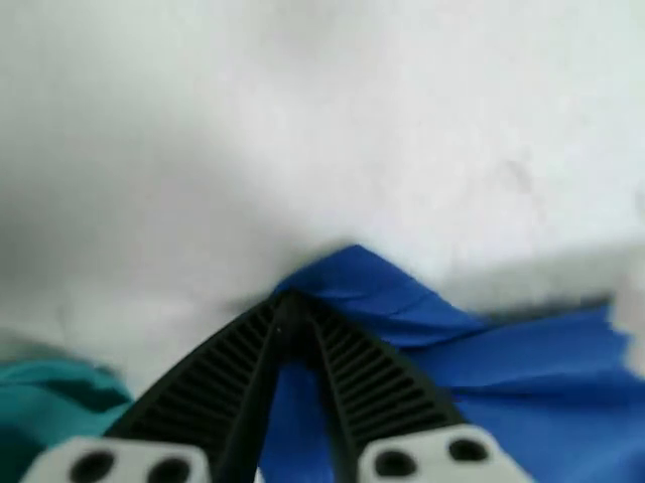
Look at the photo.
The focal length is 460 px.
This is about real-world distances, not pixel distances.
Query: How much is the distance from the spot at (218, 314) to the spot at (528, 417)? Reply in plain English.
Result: The spot at (218, 314) and the spot at (528, 417) are 9.5 cm apart.
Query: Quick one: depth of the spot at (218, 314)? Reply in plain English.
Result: From where the picture was taken, the spot at (218, 314) is about 11.8 cm away.
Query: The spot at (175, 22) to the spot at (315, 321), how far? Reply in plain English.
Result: The 3D distance between the spot at (175, 22) and the spot at (315, 321) comes to 7.2 cm.
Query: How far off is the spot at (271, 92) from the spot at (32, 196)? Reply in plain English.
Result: The real-world distance between the spot at (32, 196) and the spot at (271, 92) is approximately 5.7 cm.
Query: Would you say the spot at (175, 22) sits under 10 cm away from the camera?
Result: yes
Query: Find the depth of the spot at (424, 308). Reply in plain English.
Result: The camera's distance to the spot at (424, 308) comes out to 12.2 cm.
